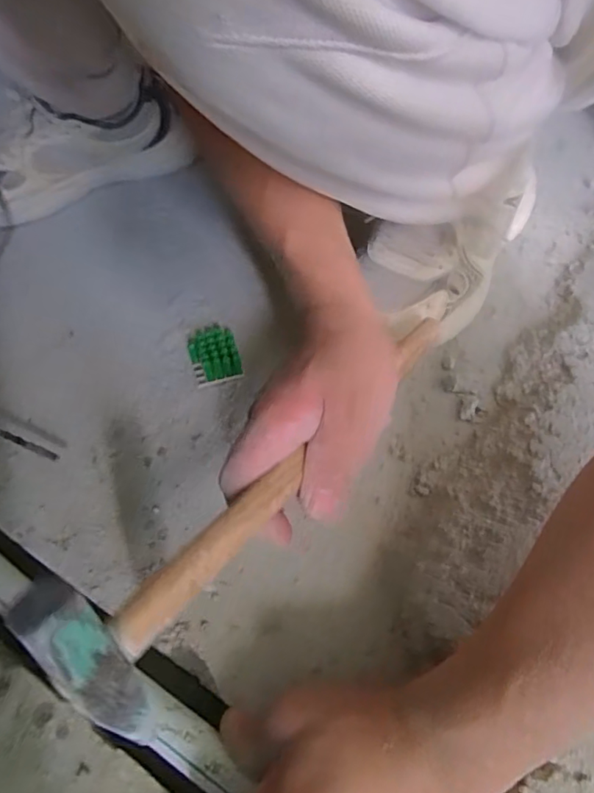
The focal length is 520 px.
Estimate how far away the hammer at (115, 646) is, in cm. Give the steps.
Opposite edges: (431, 318), (130, 742)
True size across the view ≈ 29.0 cm
Size in pixels = √((431 - 130)² + (742 - 318)²) = 520 px
Depth = focal length · true size / size in pixels = 520 · 29.0 / 520 = 29.0 cm
